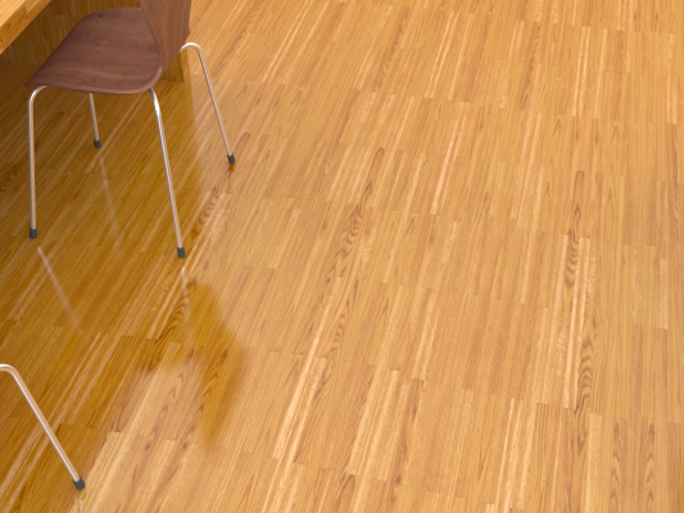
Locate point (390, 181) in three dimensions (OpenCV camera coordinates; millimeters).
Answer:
(125, -189, 2901)

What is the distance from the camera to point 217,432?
2203 millimetres

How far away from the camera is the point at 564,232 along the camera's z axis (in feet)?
8.93

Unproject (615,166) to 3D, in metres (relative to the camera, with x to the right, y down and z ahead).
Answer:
(0.71, -0.24, 2.96)

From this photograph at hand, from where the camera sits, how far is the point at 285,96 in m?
3.25

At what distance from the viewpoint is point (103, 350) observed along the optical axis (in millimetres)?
2398

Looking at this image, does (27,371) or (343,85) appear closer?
(27,371)

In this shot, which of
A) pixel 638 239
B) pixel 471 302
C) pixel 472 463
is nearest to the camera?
pixel 472 463

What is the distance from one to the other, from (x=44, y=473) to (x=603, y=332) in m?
1.18

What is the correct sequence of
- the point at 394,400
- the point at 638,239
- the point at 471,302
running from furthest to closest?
the point at 638,239
the point at 471,302
the point at 394,400

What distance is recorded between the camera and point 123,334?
2439 mm

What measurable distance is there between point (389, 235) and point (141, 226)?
1.94 ft

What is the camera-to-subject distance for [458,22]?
3.62m

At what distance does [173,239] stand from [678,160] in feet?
4.33

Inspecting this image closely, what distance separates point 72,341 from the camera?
2422 mm

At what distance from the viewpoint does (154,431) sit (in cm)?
221

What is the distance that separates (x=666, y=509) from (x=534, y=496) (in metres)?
0.24

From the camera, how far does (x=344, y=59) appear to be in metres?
3.42

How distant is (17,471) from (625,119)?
1883mm

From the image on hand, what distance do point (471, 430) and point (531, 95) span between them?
1.35 m

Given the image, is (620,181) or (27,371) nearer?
(27,371)

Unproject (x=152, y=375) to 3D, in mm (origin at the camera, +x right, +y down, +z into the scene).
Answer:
(-387, 243, 2337)

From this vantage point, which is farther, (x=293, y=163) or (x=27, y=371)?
(x=293, y=163)
